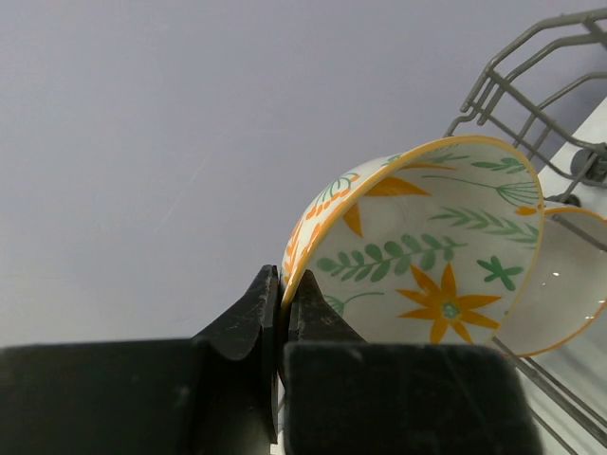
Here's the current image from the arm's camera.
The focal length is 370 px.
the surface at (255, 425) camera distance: 2.7 inches
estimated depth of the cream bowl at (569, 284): 9.3 inches
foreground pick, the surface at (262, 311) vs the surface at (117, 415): the surface at (117, 415)
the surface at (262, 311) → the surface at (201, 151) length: 11.1 inches
